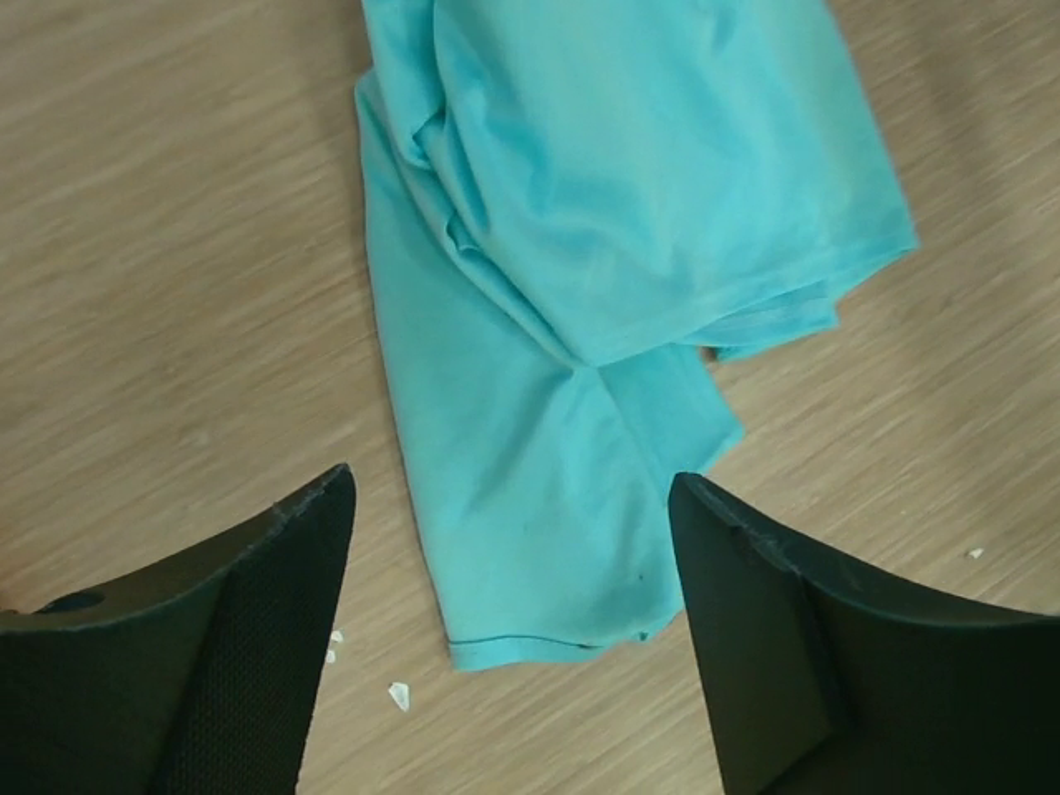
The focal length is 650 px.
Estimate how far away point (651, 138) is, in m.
0.277
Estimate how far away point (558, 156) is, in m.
0.252
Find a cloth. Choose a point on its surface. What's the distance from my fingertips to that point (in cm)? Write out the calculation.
Where the fingertips would meet: pixel (516, 481), depth ≈ 14.9 cm
Cloth: pixel (613, 186), depth ≈ 27.1 cm
Ahead = object depth - fingertip depth = 27.1 - 14.9 = 12.2 cm
Right of the fingertips ≈ 3.8 cm
Down from the fingertips ≈ -10.8 cm
Distance = sqrt(ahead^2 + right^2 + down^2) = sqrt(12.2^2 + 3.8^2 + (-10.8)^2) = 16.7 cm
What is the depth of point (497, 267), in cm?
25.9
